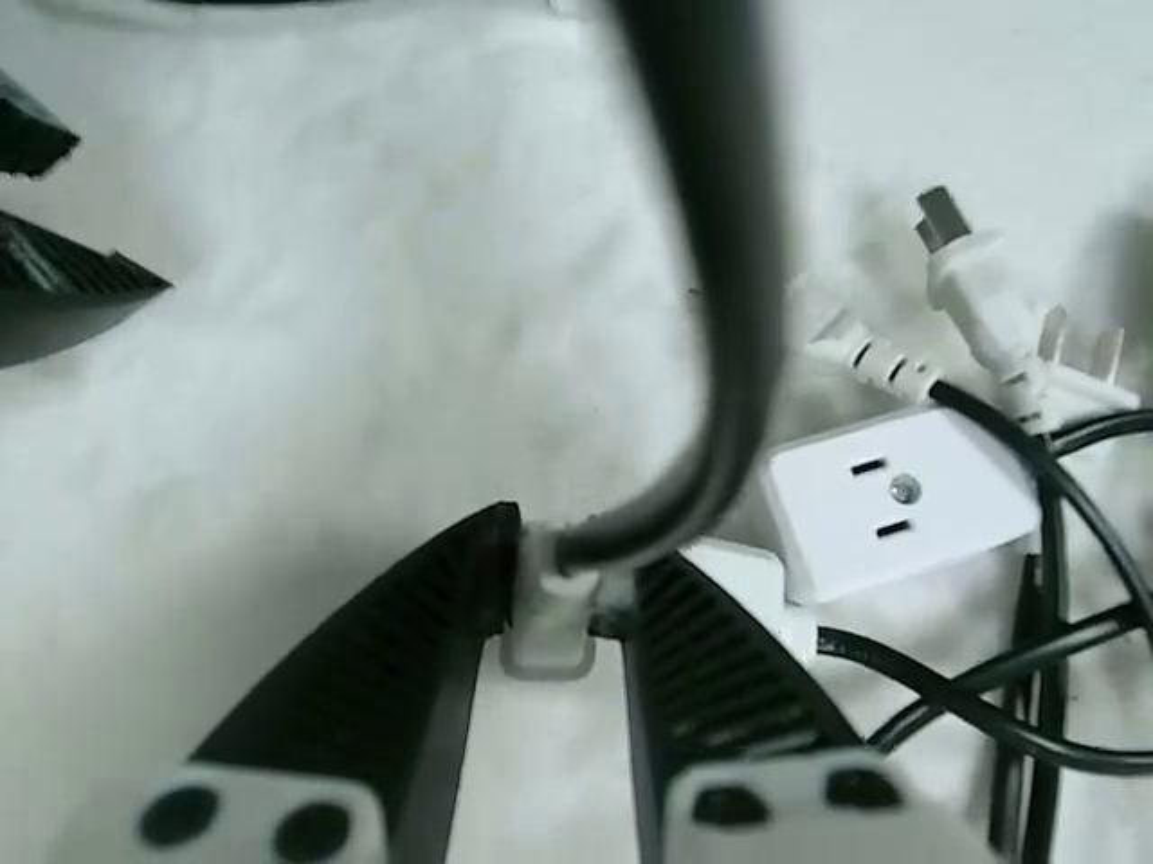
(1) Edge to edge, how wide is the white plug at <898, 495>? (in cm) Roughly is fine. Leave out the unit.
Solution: 3
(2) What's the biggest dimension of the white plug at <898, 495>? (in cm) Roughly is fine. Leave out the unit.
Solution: 5
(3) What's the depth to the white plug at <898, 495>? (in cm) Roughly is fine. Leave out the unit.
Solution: 15
